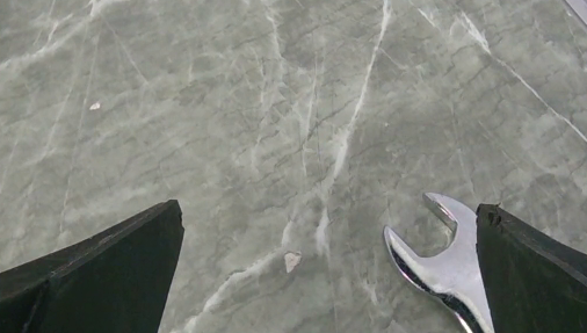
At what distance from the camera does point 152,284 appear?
13.3 centimeters

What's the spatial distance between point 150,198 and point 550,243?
18.3 centimeters

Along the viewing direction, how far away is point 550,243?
10.5 centimeters

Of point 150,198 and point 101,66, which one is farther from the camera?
point 101,66

